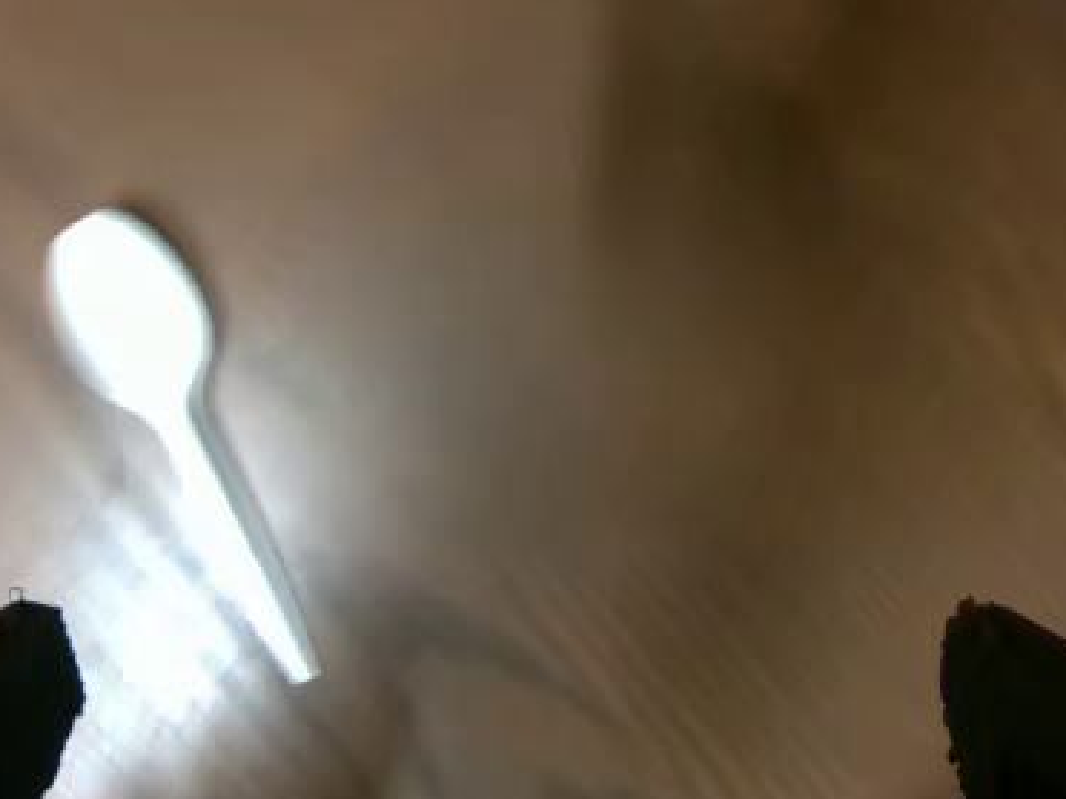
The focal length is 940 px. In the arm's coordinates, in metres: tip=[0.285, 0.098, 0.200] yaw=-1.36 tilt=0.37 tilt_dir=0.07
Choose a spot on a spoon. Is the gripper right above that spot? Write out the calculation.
Spoon: pixel (130, 313)
Going straight down, the gripper lands at: (457, 375)
Offset right in the picture ~ -0.104 m
Offset up in the picture ~ 0.021 m
Picture right, in the arm's axes = (cos(yaw), sin(yaw)) = (cos(-1.36), sin(-1.36)) = (0.209, -0.978)
Picture up, in the arm's axes = (-sin(yaw), cos(yaw)) = (0.978, 0.209)
Move = offset right * picture right + offset up * picture up = -0.104 * (0.209, -0.978) + 0.021 * (0.978, 0.209) = (-0.001, 0.106) m
New position = tip + move = (0.285, 0.098) + (-0.001, 0.106) = (0.284, 0.204) m
Length of the move = sqrt((-0.001)**2 + 0.106**2) = 0.106 m
Lined up (within 0.02 m)? 0.106 >= 0.02, so no
